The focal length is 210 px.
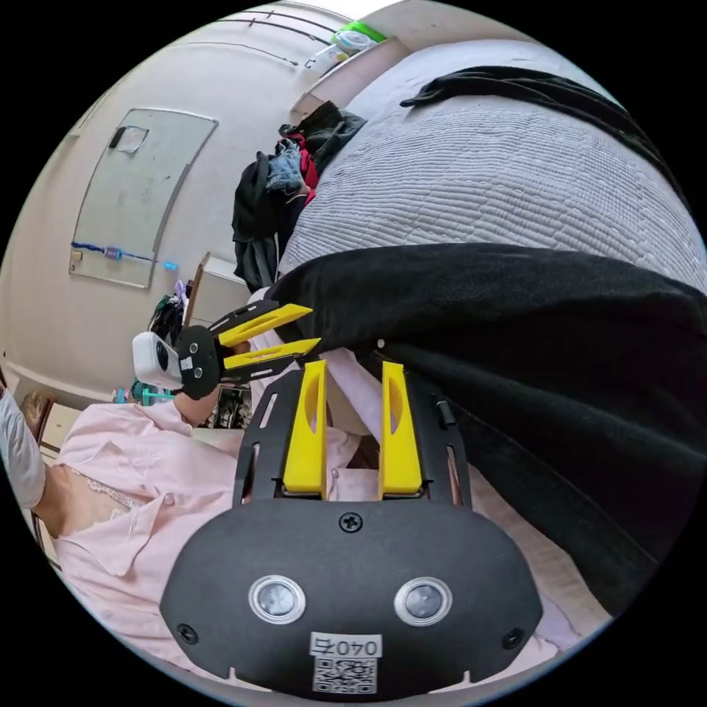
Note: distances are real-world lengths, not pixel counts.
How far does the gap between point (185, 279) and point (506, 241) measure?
5.554ft

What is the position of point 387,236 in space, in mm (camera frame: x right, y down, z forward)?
(38, -143, 213)

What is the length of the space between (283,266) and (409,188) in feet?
1.160

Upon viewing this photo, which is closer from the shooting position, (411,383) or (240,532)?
(240,532)

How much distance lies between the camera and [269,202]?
0.383 m

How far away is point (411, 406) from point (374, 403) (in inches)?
4.36

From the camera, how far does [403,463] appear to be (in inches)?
2.56

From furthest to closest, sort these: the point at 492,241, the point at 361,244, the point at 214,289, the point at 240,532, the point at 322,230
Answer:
the point at 214,289 > the point at 322,230 > the point at 361,244 > the point at 492,241 > the point at 240,532

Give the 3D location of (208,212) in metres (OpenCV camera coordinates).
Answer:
(-0.942, -0.947, 0.916)

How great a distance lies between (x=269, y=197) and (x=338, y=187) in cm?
17.4

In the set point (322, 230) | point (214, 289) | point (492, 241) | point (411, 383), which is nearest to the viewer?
point (411, 383)

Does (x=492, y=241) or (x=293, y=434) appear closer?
(x=293, y=434)

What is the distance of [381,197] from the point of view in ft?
0.758

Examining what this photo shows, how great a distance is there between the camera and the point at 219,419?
1.648 meters

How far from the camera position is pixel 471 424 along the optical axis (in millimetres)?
118

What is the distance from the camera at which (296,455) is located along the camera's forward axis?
0.219ft

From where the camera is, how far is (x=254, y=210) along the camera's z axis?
0.380 meters

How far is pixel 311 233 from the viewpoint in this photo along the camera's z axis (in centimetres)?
36.9

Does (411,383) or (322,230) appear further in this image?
(322,230)

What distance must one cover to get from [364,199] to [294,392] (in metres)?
0.312

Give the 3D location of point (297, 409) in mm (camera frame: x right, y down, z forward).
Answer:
(-24, 21, 84)

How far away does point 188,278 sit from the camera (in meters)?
1.094

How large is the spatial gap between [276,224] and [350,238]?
0.295 metres
